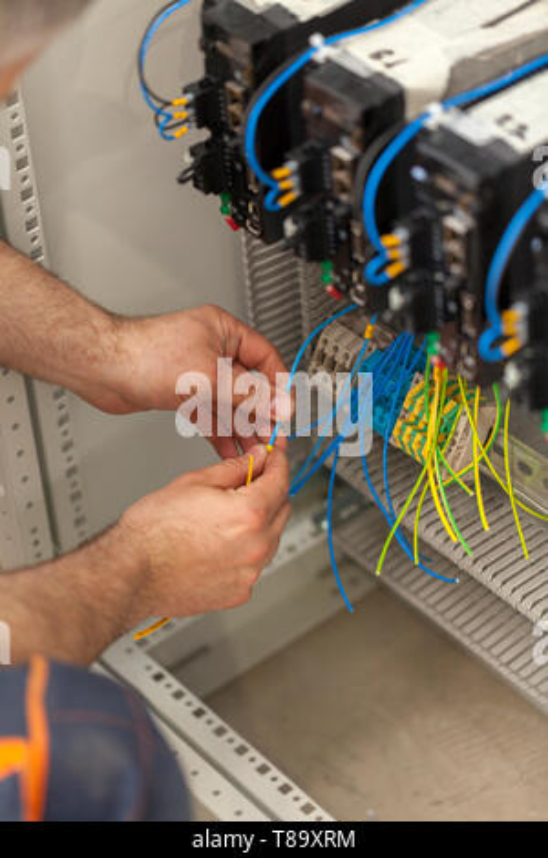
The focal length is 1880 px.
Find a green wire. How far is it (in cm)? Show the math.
Position in the image: (450, 506)
Opposite edges: (437, 449), (468, 555)
Span in the image = sqrt((468 - 437)**2 + (555 - 449)**2) = 110 px
True span ~ 9.2 cm
Distance = focal length * true span / span in the image = 1880 * 9.2 / 110 = 157.2 cm
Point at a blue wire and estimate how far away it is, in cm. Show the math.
Position in the image: (391, 521)
Opposite edges: (360, 431), (444, 583)
Span in the image = sqrt((444 - 360)**2 + (583 - 431)**2) = 174 px
True span ~ 16.0 cm
Distance = focal length * true span / span in the image = 1880 * 16.0 / 174 = 172.9 cm
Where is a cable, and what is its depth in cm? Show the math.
Position in the image: (419, 482)
Opposite edges: (380, 574), (439, 378)
Span in the image = sqrt((439 - 380)**2 + (574 - 378)**2) = 205 px
True span ~ 16.5 cm
Distance = focal length * true span / span in the image = 1880 * 16.5 / 205 = 151.3 cm
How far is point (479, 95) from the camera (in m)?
1.311
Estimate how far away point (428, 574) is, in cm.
173.1
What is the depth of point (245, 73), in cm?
136.3
